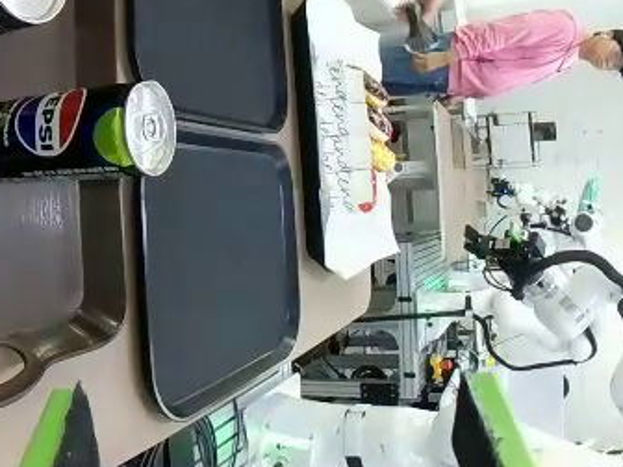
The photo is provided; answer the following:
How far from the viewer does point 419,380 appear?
9.322 ft

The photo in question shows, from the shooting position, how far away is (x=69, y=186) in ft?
1.49

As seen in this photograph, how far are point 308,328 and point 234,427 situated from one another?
226 mm

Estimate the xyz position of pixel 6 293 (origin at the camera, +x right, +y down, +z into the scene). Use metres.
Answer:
(-0.191, 0.041, 0.392)

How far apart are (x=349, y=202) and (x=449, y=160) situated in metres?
1.95

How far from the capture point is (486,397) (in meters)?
0.12

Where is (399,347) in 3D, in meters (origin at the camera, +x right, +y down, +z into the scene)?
(0.387, 0.498, 2.896)

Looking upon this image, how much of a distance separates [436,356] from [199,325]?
238.4cm

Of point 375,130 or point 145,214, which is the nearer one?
point 145,214

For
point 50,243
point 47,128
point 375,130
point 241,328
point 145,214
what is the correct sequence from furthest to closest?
point 375,130, point 241,328, point 145,214, point 50,243, point 47,128

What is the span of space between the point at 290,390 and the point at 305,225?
0.46m

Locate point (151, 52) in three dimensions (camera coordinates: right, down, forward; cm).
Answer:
(-14.1, -15.9, 56.6)

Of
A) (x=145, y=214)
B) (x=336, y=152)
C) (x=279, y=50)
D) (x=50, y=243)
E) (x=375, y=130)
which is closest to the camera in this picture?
(x=50, y=243)

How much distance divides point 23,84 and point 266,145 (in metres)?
0.41

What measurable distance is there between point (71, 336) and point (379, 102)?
0.79 meters

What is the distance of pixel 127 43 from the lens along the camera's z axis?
1.730 feet

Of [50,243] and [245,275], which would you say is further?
[245,275]

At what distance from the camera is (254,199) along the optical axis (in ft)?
2.48

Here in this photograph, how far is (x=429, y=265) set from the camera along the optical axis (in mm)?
2849

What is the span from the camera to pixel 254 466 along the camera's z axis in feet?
3.52

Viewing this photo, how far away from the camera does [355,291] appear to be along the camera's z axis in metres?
1.13

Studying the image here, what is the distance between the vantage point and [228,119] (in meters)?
0.70

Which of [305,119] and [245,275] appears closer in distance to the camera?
[245,275]
